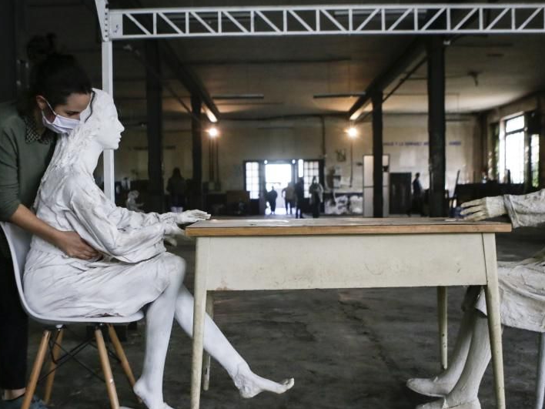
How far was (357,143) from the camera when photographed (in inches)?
837

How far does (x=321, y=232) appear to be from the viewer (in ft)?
6.00

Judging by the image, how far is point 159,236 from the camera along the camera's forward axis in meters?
1.95

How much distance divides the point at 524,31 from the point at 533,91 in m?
13.6

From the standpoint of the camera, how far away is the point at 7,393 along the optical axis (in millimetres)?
2093

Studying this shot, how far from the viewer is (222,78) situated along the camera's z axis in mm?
14944

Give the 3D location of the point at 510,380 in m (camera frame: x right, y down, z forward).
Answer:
(1.14, 0.84, 2.49)

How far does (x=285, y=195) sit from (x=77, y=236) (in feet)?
51.9

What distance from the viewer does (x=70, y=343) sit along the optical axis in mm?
3365

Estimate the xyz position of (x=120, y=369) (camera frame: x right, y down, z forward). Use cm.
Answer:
(-79, 86, 275)

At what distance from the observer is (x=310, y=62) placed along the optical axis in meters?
13.4

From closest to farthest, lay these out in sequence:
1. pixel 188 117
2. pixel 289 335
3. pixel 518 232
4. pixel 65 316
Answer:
pixel 65 316 < pixel 289 335 < pixel 518 232 < pixel 188 117

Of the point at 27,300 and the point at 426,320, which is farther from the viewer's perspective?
the point at 426,320

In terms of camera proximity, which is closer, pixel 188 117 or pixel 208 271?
pixel 208 271

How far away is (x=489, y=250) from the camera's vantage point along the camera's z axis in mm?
1852

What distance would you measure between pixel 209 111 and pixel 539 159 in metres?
11.2

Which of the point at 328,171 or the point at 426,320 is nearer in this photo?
the point at 426,320

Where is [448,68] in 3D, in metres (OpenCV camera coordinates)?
(4.63, -3.58, 14.06)

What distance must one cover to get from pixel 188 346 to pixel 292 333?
2.25 ft

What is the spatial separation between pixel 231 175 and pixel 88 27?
1127 cm

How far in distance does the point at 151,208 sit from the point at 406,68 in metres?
6.86

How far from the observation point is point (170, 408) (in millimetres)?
2051

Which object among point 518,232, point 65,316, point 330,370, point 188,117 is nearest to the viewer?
point 65,316
